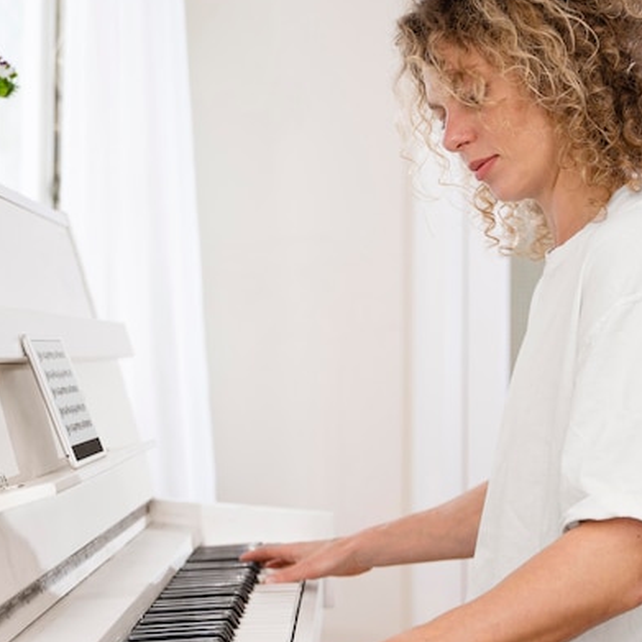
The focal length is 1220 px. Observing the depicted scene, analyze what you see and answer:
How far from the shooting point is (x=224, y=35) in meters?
3.26

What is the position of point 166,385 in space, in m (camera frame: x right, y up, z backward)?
(-0.35, -0.14, -2.72)

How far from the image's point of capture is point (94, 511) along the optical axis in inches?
59.9

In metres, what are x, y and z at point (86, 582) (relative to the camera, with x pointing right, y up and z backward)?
(-0.27, -0.30, -1.42)

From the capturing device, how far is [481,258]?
10.7 ft

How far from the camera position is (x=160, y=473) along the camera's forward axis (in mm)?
2661

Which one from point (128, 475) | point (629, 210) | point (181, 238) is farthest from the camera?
point (181, 238)

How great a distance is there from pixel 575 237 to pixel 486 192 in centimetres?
42

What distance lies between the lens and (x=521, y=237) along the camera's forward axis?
68.8 inches

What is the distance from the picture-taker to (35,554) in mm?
1246

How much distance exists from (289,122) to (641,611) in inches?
88.2

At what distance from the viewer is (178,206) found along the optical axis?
2.80 meters

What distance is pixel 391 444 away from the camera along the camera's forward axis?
325cm

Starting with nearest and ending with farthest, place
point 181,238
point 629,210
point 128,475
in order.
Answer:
point 629,210 → point 128,475 → point 181,238

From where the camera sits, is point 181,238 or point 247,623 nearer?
point 247,623

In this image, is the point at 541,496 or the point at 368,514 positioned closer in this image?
the point at 541,496

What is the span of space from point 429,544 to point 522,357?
0.51m

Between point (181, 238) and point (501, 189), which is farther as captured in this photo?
point (181, 238)

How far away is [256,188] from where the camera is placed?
3.25 m

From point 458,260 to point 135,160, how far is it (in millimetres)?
1012

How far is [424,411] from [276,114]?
0.89m

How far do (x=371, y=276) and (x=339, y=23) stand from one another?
0.68m

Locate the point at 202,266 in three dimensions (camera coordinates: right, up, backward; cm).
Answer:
(-32, 15, -325)
